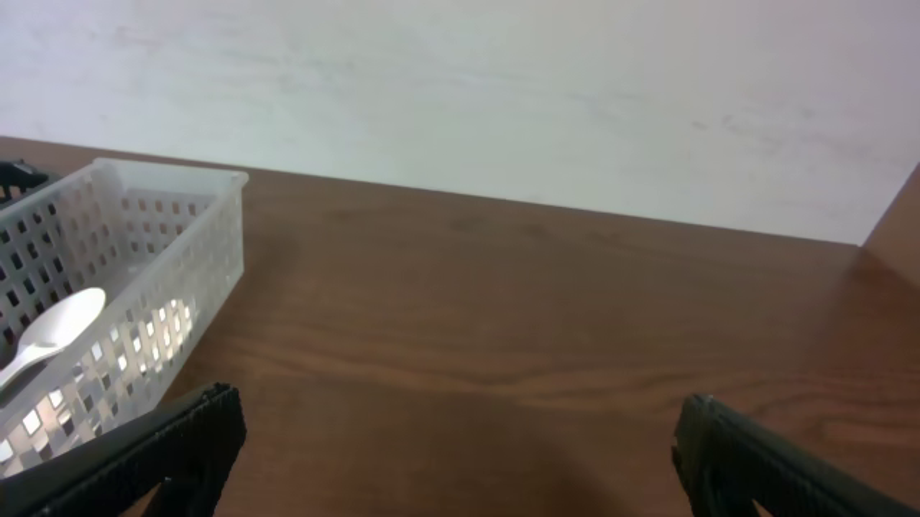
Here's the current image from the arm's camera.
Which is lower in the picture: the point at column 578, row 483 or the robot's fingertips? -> the point at column 578, row 483
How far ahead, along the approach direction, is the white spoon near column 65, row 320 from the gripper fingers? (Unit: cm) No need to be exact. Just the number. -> 19
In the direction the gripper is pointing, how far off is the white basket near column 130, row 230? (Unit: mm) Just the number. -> 294
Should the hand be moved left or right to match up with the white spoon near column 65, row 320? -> left
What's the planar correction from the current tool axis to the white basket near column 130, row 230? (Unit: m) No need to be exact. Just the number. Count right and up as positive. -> (-0.28, -0.07)
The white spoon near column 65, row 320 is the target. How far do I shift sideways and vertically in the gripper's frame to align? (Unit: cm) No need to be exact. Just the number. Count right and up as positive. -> (-27, -10)
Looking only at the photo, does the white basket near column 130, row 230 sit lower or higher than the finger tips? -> higher
